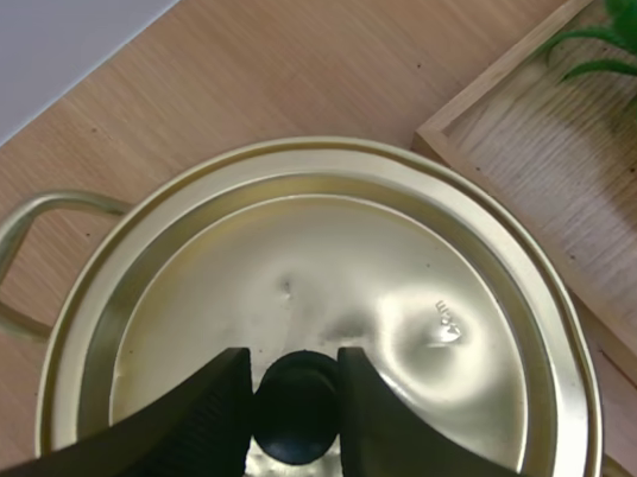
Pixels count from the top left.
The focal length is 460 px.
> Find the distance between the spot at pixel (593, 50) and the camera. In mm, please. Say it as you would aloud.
Two hundred twenty-two millimetres.
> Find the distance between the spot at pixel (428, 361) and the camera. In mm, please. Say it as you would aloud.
One hundred forty-one millimetres.
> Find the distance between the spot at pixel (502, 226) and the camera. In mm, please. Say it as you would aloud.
One hundred forty-four millimetres.
